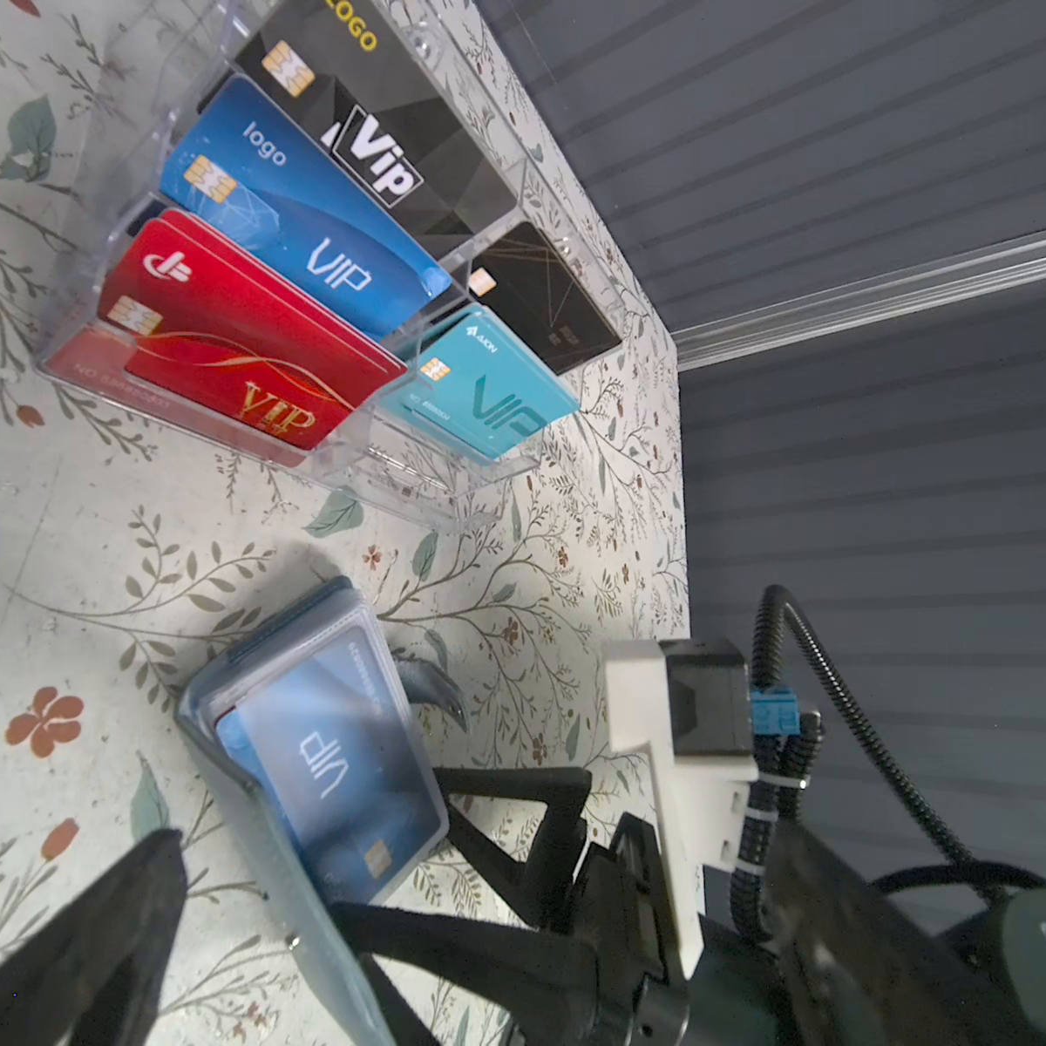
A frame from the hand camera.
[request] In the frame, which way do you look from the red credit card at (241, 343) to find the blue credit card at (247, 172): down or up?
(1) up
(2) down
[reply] 1
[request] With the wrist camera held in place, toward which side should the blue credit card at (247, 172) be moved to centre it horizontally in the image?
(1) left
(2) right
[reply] 2
